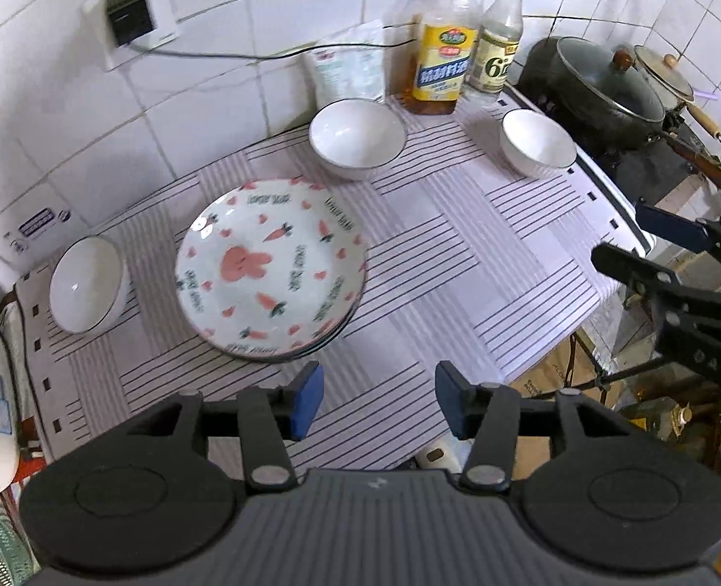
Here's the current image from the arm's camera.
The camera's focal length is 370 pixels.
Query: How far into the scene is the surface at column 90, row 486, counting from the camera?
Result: Approx. 0.049 metres.
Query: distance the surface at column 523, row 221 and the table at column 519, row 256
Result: Approx. 0.058 metres.
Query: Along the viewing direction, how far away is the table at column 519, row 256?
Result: Approx. 0.428 metres.
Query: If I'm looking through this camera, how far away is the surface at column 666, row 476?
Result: Approx. 0.046 metres.
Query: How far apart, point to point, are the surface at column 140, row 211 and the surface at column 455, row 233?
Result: Approx. 0.417 metres.
